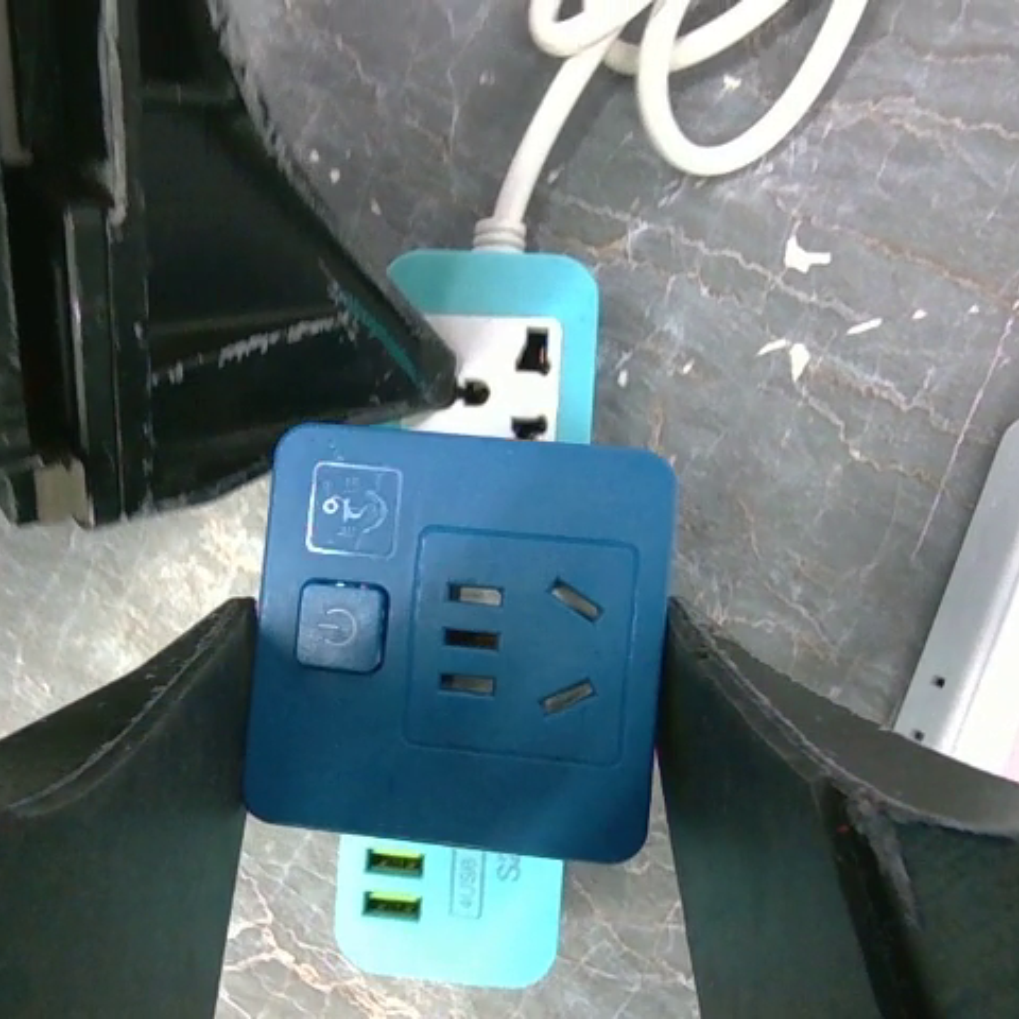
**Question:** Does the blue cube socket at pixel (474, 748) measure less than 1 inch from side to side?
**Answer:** no

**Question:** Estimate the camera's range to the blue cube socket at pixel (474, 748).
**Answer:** 5.0 inches

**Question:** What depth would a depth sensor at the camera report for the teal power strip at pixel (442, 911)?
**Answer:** 7.7 inches

